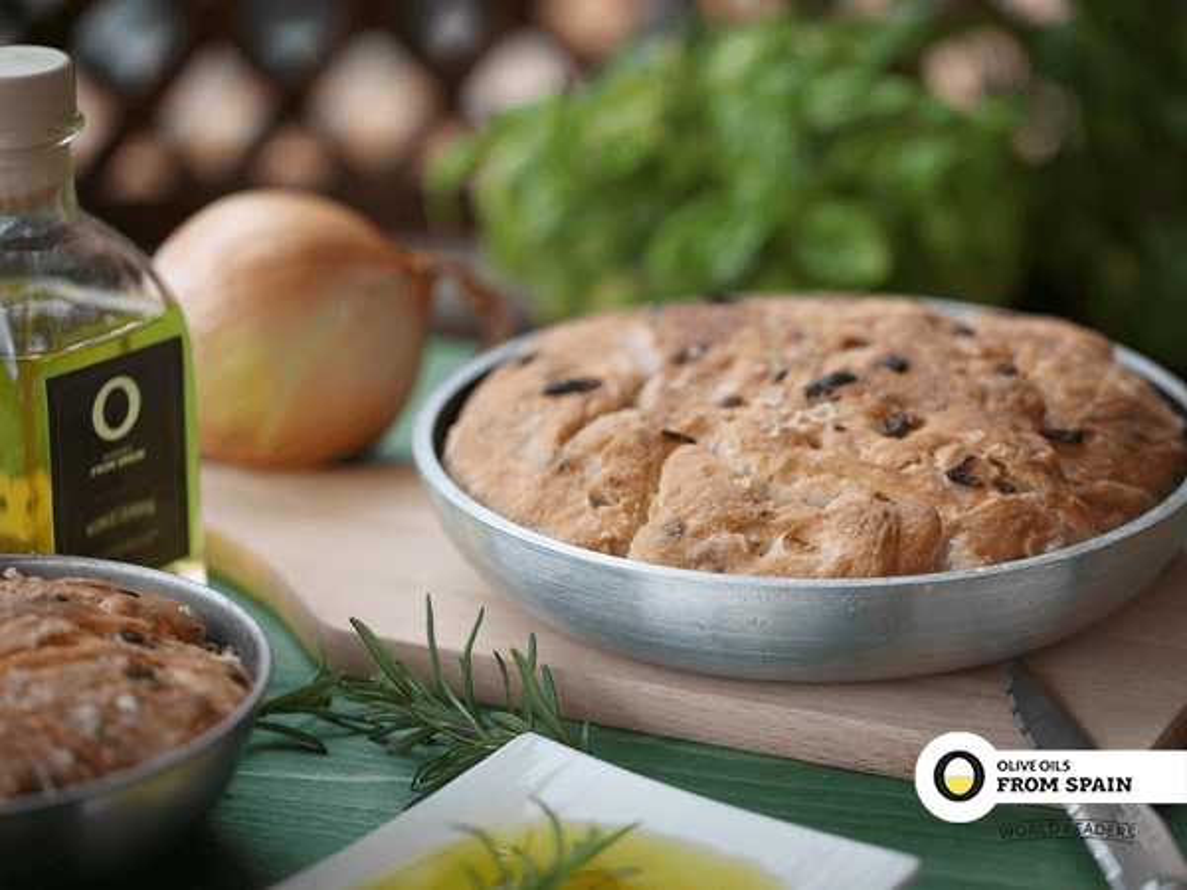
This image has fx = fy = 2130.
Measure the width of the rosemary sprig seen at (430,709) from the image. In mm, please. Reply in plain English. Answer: The rosemary sprig seen at (430,709) is approximately 48mm in width.
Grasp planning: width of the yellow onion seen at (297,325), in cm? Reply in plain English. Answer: The yellow onion seen at (297,325) is roughly 9.1cm across.
